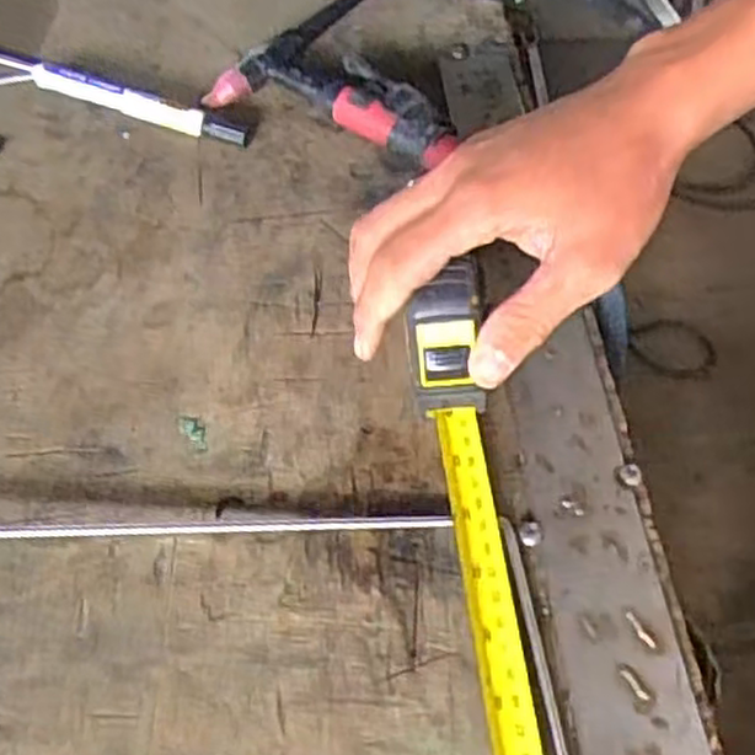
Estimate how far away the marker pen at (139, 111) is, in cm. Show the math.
Edges: (30, 71), (251, 140)
Physical size across the line of sight ≈ 13.6 cm
Size in the image = √((251 − 30)² + (140 − 71)²) = 232 px
Focal length ≈ 890 px
Depth = focal length × physical size ÷ size in the image = 890 × 13.6 ÷ 232 = 52.2 cm
